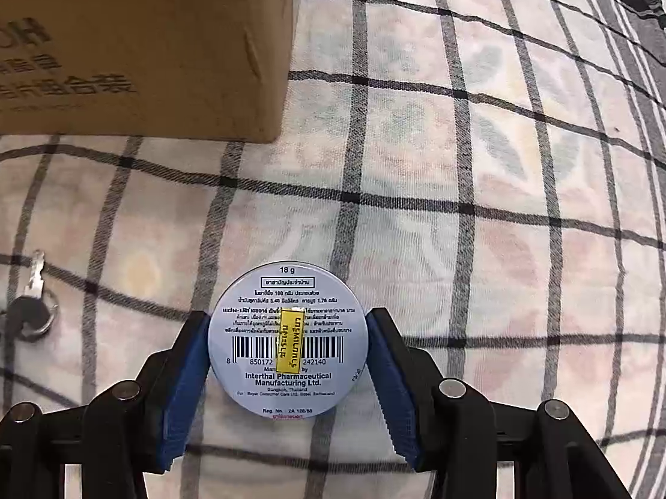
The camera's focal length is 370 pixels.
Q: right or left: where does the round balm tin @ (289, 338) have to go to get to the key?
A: left
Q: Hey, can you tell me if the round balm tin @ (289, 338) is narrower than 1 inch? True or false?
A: False
